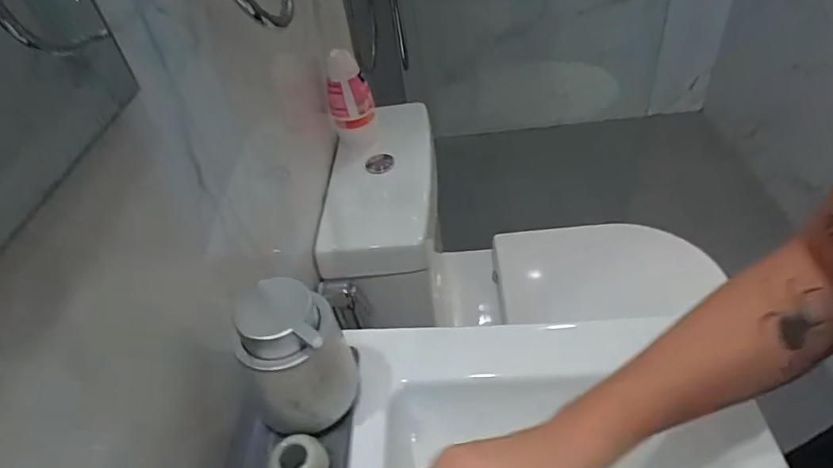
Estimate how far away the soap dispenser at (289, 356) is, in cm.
41.8
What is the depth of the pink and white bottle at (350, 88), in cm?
83.0
